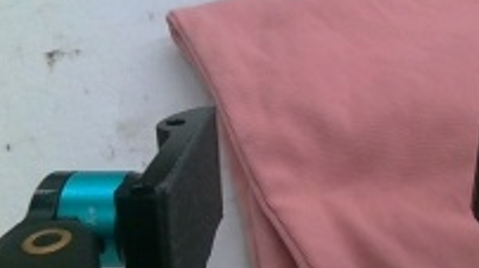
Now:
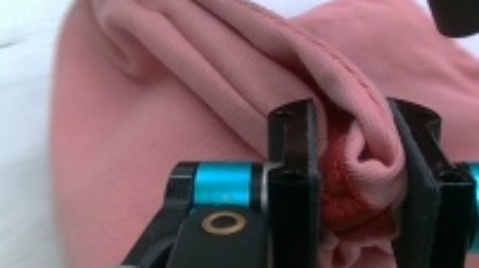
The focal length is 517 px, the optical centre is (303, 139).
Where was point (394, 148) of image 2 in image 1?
moved
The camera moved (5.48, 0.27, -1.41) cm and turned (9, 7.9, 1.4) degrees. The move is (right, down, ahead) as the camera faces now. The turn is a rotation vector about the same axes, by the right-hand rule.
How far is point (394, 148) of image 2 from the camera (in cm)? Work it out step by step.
In image 1: it moved, so can't triangulate
Depth ≈ 9.4 cm
